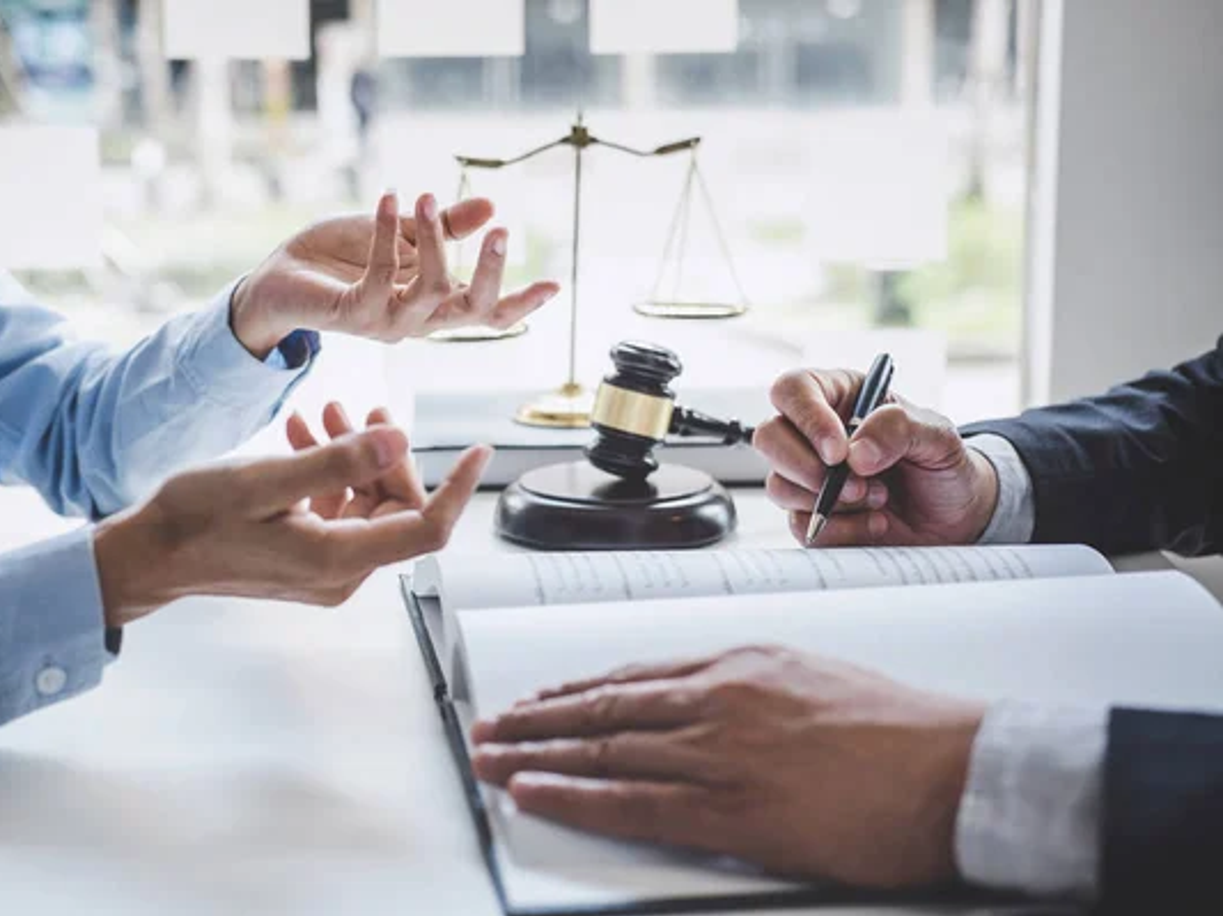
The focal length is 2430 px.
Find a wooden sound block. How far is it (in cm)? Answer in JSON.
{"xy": [613, 510], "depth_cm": 116.1}
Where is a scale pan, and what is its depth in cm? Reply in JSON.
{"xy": [691, 311], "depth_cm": 141.7}
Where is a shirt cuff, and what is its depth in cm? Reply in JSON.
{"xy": [1033, 800], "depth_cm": 81.4}
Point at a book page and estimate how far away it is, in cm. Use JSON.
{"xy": [726, 575], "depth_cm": 100.4}
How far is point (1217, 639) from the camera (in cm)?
93.2
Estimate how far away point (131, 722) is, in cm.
96.3
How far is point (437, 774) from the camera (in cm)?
91.6
